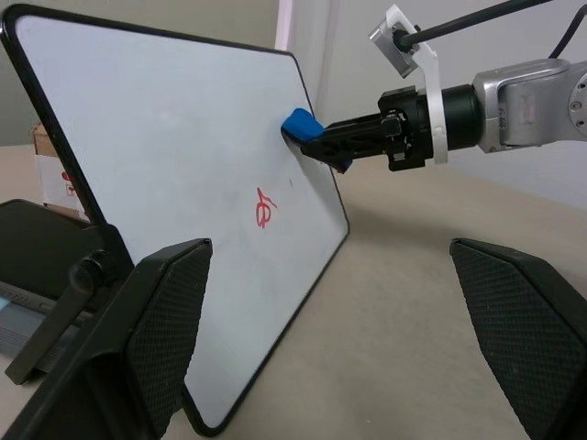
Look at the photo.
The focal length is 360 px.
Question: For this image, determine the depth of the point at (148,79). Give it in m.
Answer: About 0.177 meters

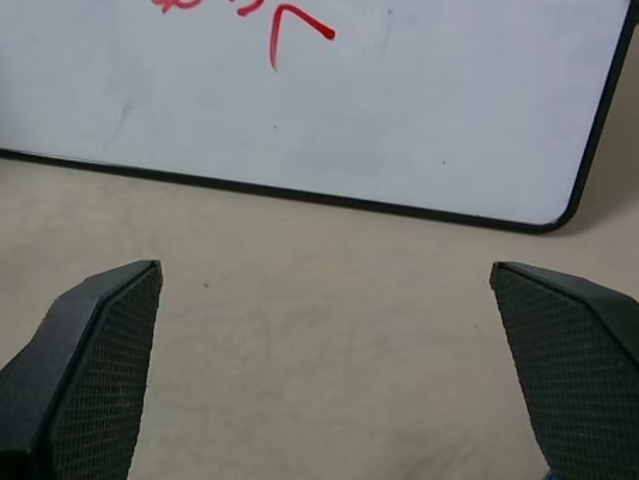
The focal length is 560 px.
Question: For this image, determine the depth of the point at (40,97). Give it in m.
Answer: About 0.233 meters

